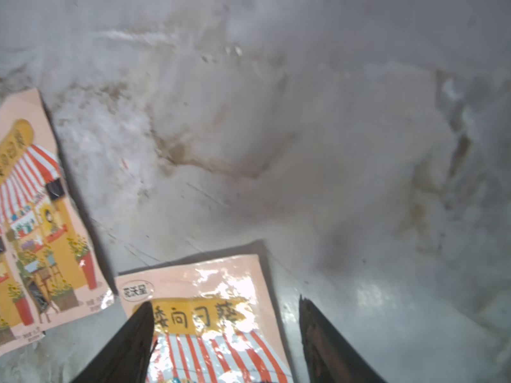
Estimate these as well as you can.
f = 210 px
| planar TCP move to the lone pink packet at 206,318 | 1 centimetre to the left; 4 centimetres down |
